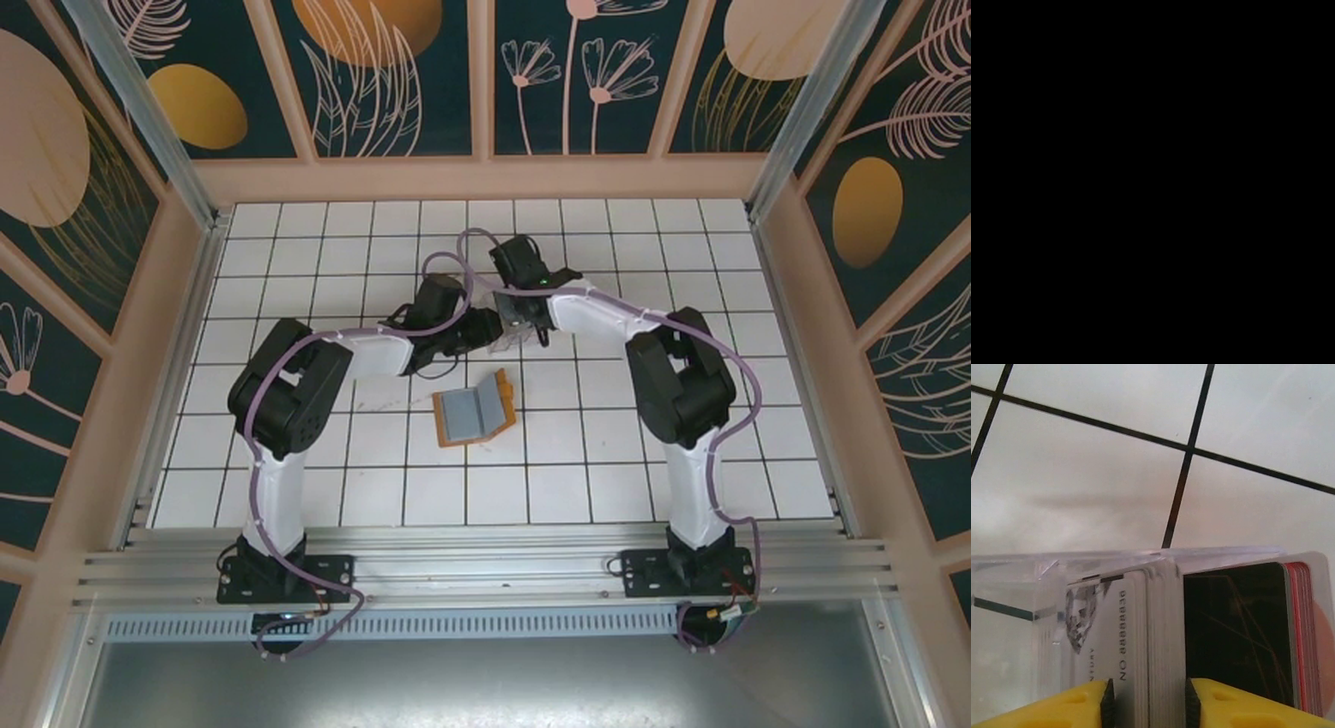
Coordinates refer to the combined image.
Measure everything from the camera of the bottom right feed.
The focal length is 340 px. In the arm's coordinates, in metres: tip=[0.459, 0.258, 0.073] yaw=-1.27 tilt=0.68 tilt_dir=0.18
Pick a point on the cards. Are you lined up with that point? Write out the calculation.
Cards: pixel (1159, 621)
Going straight down, the gripper lands at: (1150, 697)
Offset right in the image ≈ 0.002 m
Offset up in the image ≈ 0.020 m
Image right, in the arm's axes = (cos(yaw), sin(yaw)) = (cos(-1.27), sin(-1.27)) = (0.296, -0.955)
Image up, in the arm's axes = (-sin(yaw), cos(yaw)) = (0.955, 0.296)
Move = offset right × image right + offset up × image up = 0.002 × (0.296, -0.955) + 0.020 × (0.955, 0.296) = (0.020, 0.004) m
Goal = tip + move = (0.459, 0.258) + (0.020, 0.004) = (0.479, 0.262) m
Distance to move = √(0.020² + 0.004²) = 0.02040 m
Lined up (within 0.02 m)? 0.02040 ≥ 0.02, so no
